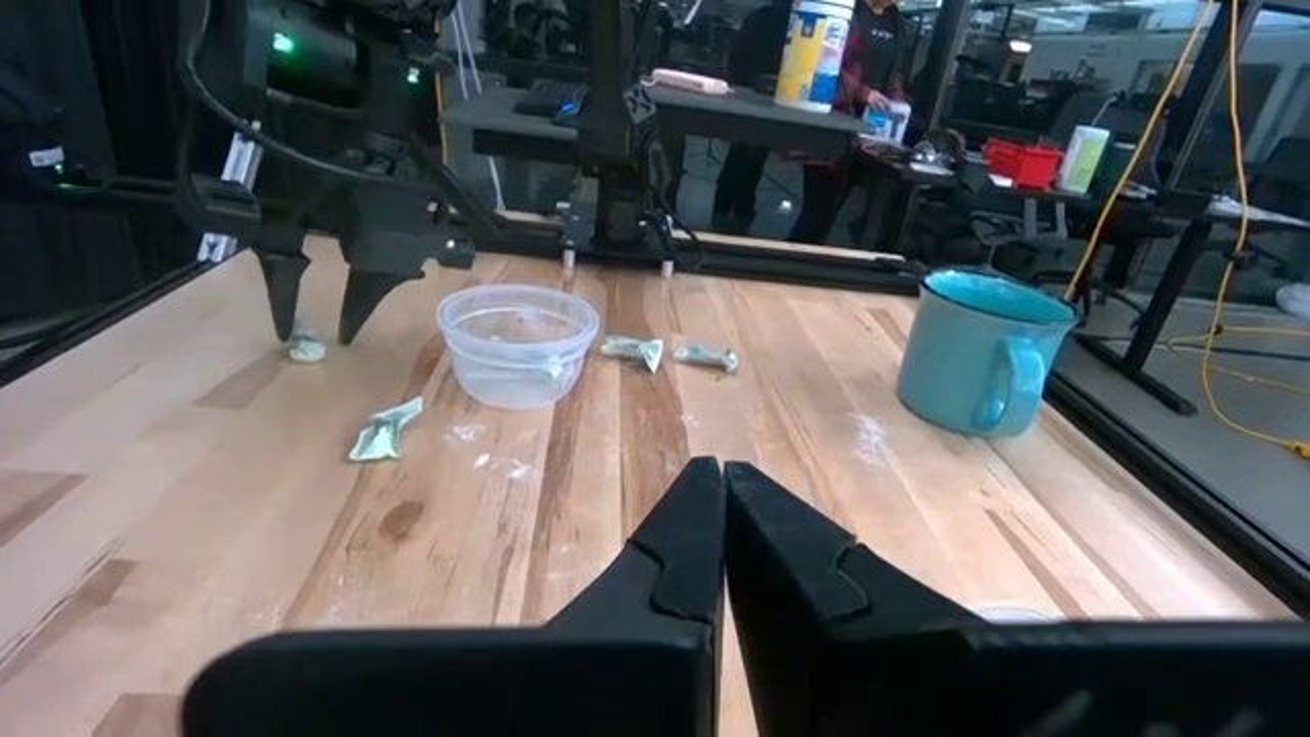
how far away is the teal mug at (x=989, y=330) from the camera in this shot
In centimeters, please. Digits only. 44.6
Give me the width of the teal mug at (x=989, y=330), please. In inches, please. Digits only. 3.7
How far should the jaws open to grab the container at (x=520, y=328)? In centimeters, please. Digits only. 8.8
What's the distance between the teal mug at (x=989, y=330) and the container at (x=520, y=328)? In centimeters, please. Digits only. 33.3
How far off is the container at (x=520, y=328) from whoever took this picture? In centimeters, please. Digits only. 50.4
